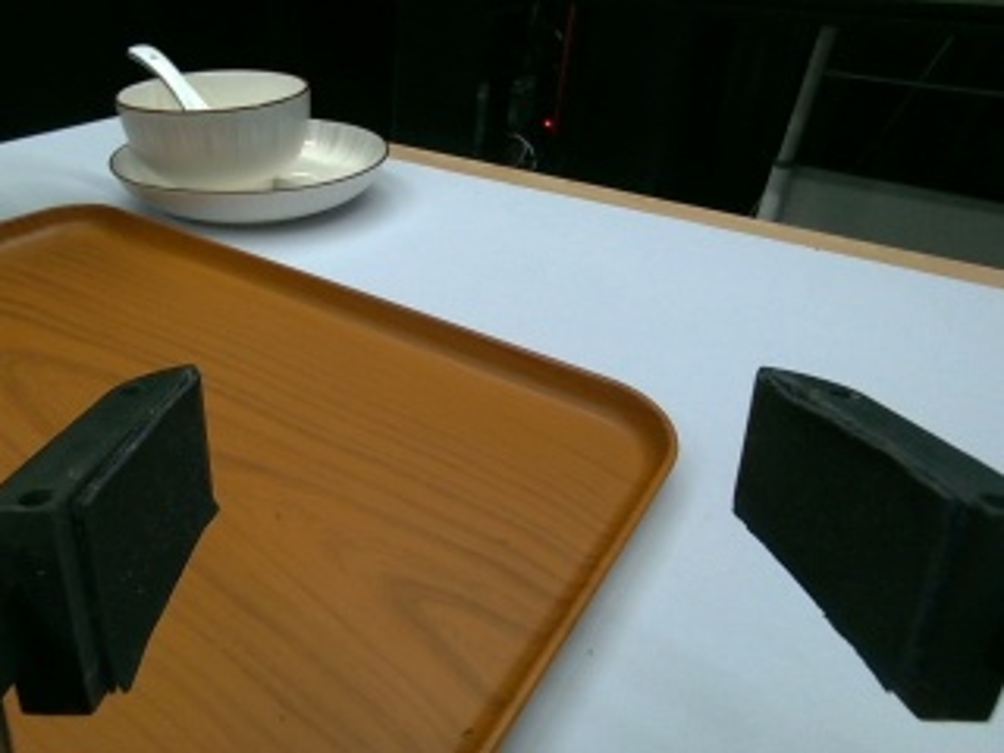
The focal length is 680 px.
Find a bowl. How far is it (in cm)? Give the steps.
Position in the image: (221, 149)
Edge pixels: (123, 130), (305, 130)
Size in the image = 305 - 123 = 182 px
Actual size: about 10.4 cm
Depth = focal length * actual size / size in the image = 680 * 10.4 / 182 = 38.9 cm
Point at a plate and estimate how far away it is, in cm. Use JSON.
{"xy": [296, 196], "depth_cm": 39.1}
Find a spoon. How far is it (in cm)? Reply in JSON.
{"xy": [167, 73], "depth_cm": 44.2}
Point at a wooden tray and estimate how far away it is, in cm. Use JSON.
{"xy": [440, 469], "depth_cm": 22.9}
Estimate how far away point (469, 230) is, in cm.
41.2
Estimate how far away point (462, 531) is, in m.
0.206
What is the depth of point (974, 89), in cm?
146.0
